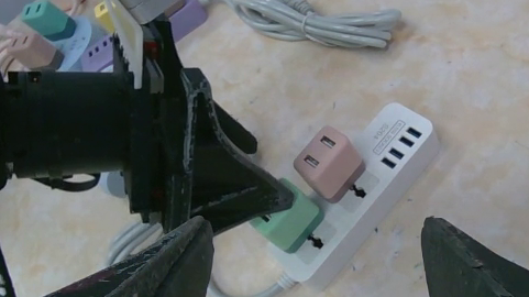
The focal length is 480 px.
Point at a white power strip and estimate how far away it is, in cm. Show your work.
Pixel: (398, 142)
Endpoints: (288, 276), (420, 115)
Apparent size = √((420 − 288)² + (276 − 115)²) = 208 px
Physical size ≈ 15.9 cm
Distance from the camera = focal length × physical size / apparent size = 480 × 15.9 / 208 = 36.7 cm
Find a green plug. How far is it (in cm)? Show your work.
Pixel: (288, 224)
Endpoints: (267, 239), (305, 196)
Apparent size = √((305 − 267)² + (239 − 196)²) = 57 px
Physical size ≈ 4.0 cm
Distance from the camera = focal length × physical size / apparent size = 480 × 4.0 / 57 = 33.7 cm
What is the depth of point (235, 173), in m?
0.274
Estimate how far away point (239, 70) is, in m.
0.514
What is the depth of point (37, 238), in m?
0.505
